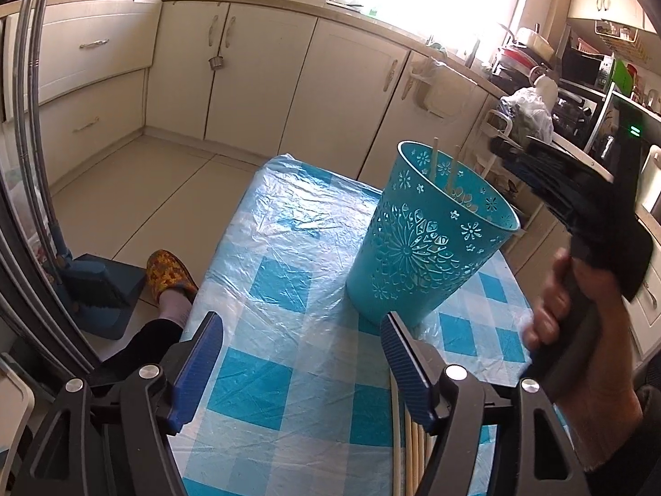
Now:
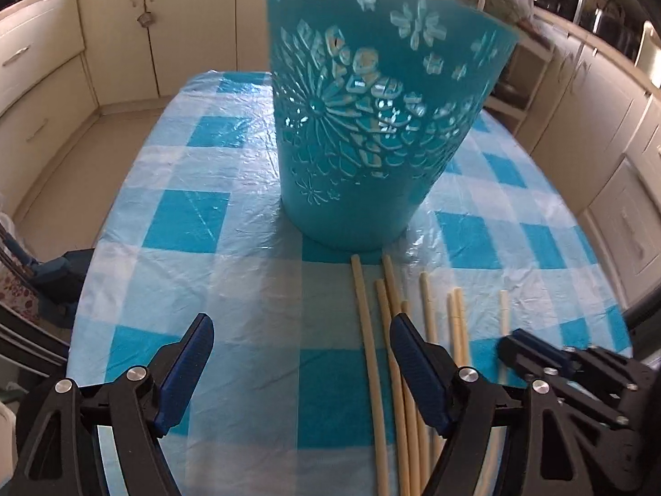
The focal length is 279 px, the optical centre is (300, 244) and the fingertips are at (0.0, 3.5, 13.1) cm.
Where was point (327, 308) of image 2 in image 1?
[371, 362]
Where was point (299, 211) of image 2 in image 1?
[363, 299]
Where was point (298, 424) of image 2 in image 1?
[351, 429]
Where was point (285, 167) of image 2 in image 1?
[362, 270]
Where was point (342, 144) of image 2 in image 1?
[412, 272]
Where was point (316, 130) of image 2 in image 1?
[401, 261]
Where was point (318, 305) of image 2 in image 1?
[367, 360]
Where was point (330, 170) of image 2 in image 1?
[398, 283]
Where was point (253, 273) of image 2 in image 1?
[328, 333]
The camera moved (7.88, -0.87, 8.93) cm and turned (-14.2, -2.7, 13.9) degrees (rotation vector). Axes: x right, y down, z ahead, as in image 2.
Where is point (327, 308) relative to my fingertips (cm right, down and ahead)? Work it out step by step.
Same point in image 1: (371, 362)
Lens distortion: too large to triangulate
Depth by eye ≈ 16.0 cm
Right of the camera = (x − centre x) × depth / focal length = (327 − 300) × 16.0 / 279 = 1.5 cm
Down from the camera = (y − centre y) × depth / focal length = (308 − 244) × 16.0 / 279 = 3.7 cm
Offset = (right, down, depth) − fingertips = (1.5, 3.7, 16.0) − (0.0, 3.5, 13.1) = (1.5, 0.2, 2.9) cm
Between the fingers? no
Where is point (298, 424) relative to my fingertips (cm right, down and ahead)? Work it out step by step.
Same point in image 1: (351, 429)
Lens distortion: too large to triangulate
Depth by eye ≈ 11.9 cm
Right of the camera ≈ -0.1 cm
Down from the camera ≈ 9.1 cm
Offset = (right, down, depth) − fingertips = (-0.1, 9.1, 11.9) − (0.0, 3.5, 13.1) = (-0.1, 5.6, -1.2) cm
Between the fingers? no
